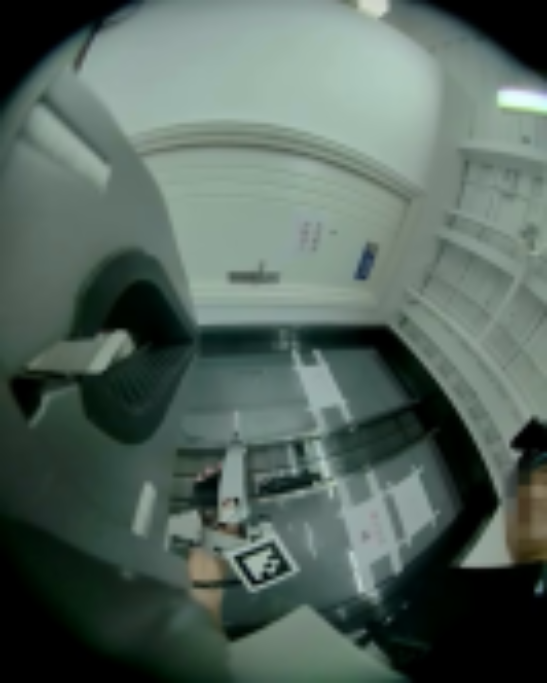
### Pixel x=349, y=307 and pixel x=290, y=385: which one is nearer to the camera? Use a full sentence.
Of pixel x=349, y=307 and pixel x=290, y=385, the lower depth value goes to pixel x=290, y=385.

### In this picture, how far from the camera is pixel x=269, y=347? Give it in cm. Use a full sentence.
The distance from the camera to pixel x=269, y=347 is 123.2 centimetres.

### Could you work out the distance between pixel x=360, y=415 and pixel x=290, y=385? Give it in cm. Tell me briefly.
Straight-line distance, pixel x=360, y=415 to pixel x=290, y=385: 48.5 centimetres.

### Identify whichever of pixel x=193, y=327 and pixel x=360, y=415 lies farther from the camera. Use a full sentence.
Of pixel x=193, y=327 and pixel x=360, y=415, the more distant from the viewpoint is pixel x=360, y=415.

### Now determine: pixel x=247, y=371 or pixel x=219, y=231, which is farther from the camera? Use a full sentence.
Between pixel x=247, y=371 and pixel x=219, y=231, the object deeper in the scene is pixel x=247, y=371.

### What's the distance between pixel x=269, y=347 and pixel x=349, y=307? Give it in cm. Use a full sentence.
From pixel x=269, y=347 to pixel x=349, y=307 it is 75.6 centimetres.

